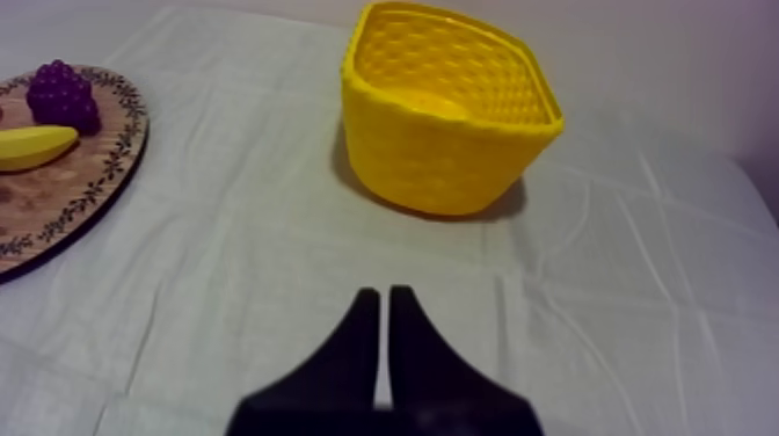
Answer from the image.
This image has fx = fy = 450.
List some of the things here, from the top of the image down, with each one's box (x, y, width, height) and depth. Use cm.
- yellow plastic basket: [342, 2, 221, 213], 49.0 cm
- purple toy grapes: [27, 59, 74, 77], 31.8 cm
- round wooden tray: [0, 66, 148, 217], 27.9 cm
- yellow toy banana: [0, 126, 78, 46], 28.5 cm

